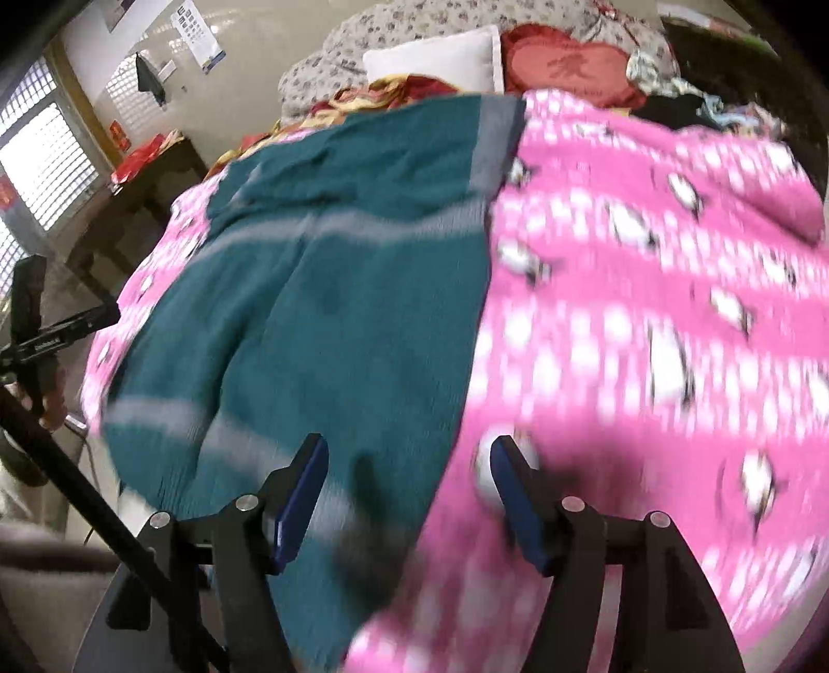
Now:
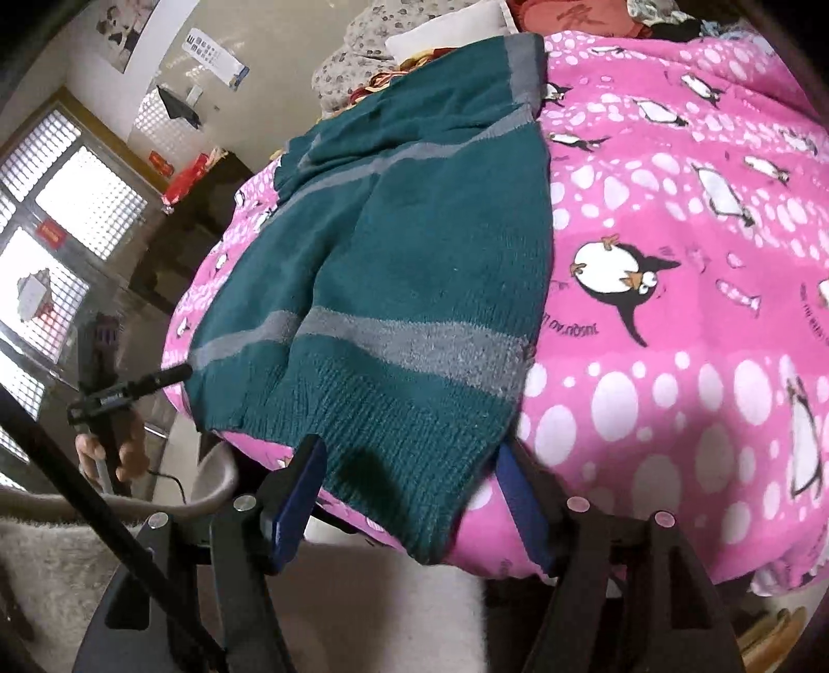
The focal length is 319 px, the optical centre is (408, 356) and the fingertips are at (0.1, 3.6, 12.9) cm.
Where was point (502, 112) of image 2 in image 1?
[453, 196]
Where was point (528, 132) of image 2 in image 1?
[473, 242]
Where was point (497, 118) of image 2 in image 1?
[445, 203]
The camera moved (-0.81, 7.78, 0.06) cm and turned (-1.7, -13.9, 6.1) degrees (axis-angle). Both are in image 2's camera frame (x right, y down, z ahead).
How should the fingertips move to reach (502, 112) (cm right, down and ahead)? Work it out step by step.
In image 1: (453, 196)
Lens distortion: too large to triangulate
Depth ≈ 20.5 cm
Right of the camera ≈ 8.1 cm
Down from the camera ≈ -20.9 cm
From the fingertips = (right, down, depth) − fingertips = (8.1, -20.9, 20.5) − (0.1, 3.6, 12.9) = (8.0, -24.5, 7.6) cm
Would closing now pinch that exact spot? no
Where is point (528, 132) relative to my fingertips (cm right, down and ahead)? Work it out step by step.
In image 1: (473, 242)
Lens distortion: too large to triangulate
Depth ≈ 18.5 cm
Right of the camera ≈ 9.1 cm
Down from the camera ≈ -17.0 cm
From the fingertips = (right, down, depth) − fingertips = (9.1, -17.0, 18.5) − (0.1, 3.6, 12.9) = (9.0, -20.6, 5.6) cm
Would closing now pinch that exact spot? no
